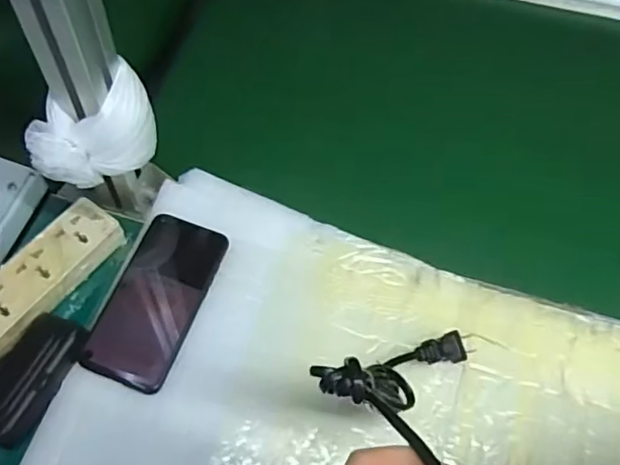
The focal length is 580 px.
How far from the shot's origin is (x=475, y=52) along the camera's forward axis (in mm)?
825

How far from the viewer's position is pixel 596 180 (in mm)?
771

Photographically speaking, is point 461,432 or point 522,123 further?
point 522,123

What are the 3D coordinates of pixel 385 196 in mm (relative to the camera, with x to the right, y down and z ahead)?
(110, -54, 871)

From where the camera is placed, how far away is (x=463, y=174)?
84.5 centimetres

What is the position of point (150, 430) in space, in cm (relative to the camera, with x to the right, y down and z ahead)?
(-12.8, 15.9, 45.5)

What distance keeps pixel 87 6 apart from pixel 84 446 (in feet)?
1.074

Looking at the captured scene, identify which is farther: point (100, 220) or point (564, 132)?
point (564, 132)

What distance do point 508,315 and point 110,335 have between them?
1.128ft

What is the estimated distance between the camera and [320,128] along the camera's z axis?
2.875 feet

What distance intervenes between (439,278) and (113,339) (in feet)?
0.961

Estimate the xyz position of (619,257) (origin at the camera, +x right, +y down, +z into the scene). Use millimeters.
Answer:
(381, 31, 751)

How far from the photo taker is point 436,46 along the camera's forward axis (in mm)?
839

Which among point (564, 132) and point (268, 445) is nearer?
point (268, 445)

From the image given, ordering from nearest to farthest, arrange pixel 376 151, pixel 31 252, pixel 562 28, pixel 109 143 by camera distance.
pixel 109 143 < pixel 31 252 < pixel 562 28 < pixel 376 151

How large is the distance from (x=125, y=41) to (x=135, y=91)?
0.462m

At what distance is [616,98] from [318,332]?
1.695 ft

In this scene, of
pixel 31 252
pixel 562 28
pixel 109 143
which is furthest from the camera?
pixel 562 28

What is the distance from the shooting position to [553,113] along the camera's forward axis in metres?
0.790

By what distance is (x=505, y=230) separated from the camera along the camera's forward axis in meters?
0.820

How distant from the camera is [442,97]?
84.8cm

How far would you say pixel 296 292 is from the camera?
51.6cm

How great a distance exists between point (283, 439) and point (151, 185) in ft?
0.864
